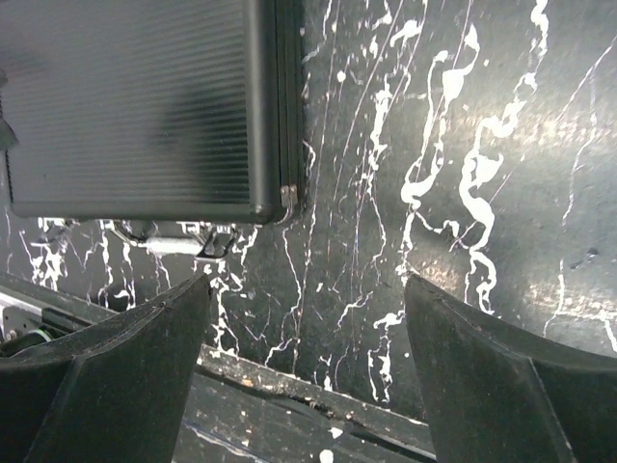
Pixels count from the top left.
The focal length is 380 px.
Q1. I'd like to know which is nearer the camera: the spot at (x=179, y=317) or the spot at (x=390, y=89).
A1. It's the spot at (x=179, y=317).

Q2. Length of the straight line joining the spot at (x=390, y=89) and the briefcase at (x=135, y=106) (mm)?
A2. Best guess: 191mm.

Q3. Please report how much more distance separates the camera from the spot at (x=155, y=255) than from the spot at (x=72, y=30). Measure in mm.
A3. Approximately 87mm.

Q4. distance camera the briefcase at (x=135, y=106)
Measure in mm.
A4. It's 285mm away.

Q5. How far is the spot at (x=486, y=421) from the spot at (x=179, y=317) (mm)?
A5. ~86mm

